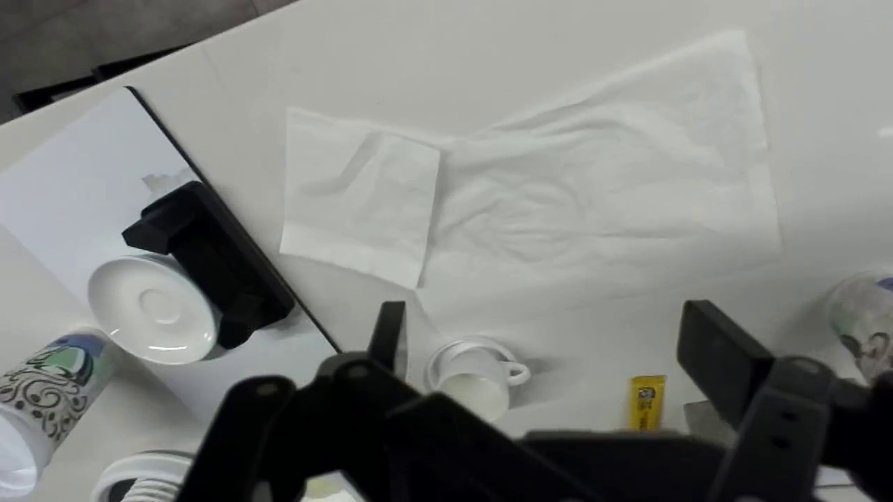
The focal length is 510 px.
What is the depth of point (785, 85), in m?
0.330
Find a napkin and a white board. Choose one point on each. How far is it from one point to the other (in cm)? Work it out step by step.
Napkin: at (361, 171), depth: about 39.7 cm
White board: at (79, 189), depth: about 43.3 cm
Gap in the image plane: about 24.5 cm
Depth gap = 43.3 - 39.7 = 3.6 cm
Straight-line distance = sqrt(gap in the image plane^2 + depth gap^2) = sqrt(24.5^2 + 3.6^2) = 24.8 cm
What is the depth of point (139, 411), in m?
0.583
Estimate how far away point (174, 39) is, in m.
1.291
